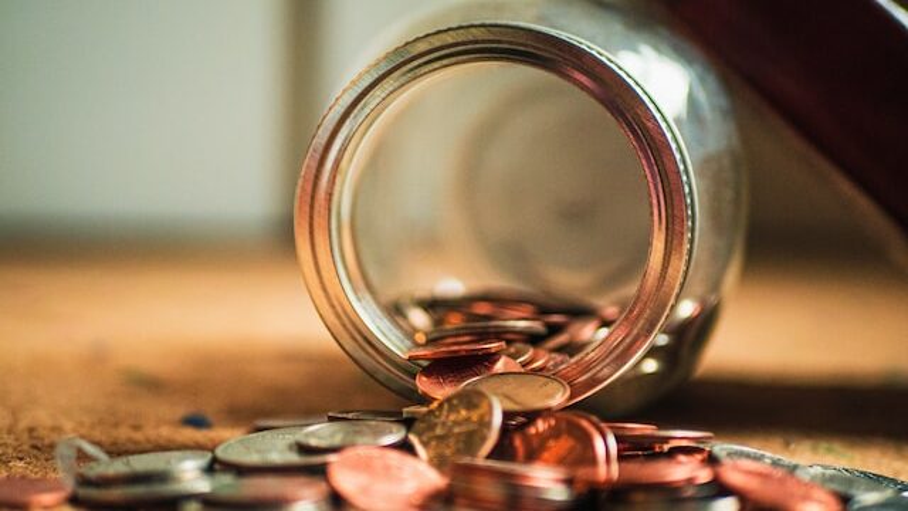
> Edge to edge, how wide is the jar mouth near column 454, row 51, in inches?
Around 2.8 inches
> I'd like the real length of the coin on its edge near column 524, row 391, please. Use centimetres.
Around 1.8 centimetres
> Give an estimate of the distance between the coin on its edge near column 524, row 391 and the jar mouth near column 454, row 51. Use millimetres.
Around 64 millimetres
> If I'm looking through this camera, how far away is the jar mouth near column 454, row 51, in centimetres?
Around 27.9 centimetres
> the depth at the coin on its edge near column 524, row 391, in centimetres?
Around 26.0 centimetres
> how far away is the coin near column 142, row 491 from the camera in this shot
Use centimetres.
Around 24.0 centimetres
